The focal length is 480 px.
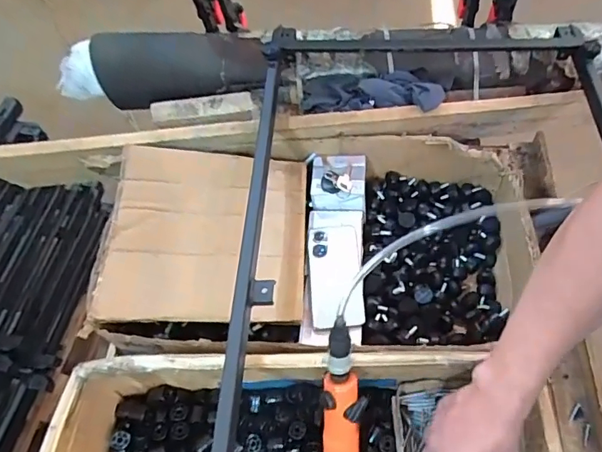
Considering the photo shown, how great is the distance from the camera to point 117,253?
0.68m

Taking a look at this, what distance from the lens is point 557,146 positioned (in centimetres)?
99.6

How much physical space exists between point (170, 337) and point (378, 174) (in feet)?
1.31

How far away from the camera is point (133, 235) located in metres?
0.69

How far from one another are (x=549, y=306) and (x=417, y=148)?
0.37 meters

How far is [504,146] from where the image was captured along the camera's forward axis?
926 millimetres

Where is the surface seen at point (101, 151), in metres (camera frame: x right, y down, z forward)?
(-0.291, -0.111, 0.759)

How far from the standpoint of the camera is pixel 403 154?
74.4 centimetres

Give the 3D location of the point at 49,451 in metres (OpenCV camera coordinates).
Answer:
(-0.244, 0.222, 0.517)

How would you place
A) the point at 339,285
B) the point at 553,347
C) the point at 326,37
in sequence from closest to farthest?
the point at 553,347
the point at 339,285
the point at 326,37

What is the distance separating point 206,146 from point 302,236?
202 millimetres

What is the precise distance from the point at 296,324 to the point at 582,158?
802mm

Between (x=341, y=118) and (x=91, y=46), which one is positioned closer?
(x=341, y=118)

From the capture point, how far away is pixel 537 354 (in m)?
0.43

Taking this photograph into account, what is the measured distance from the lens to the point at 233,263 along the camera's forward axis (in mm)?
677

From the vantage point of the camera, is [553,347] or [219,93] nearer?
[553,347]

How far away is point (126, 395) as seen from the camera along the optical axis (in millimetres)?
658

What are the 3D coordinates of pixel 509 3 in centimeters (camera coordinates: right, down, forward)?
(33.1, -35.6, 71.8)

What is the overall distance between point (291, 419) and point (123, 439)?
19.8 centimetres

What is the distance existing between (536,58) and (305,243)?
1.534 ft

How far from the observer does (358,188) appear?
71.6cm

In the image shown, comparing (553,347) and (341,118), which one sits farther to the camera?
(341,118)

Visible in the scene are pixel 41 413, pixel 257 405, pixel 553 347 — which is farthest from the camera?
pixel 41 413
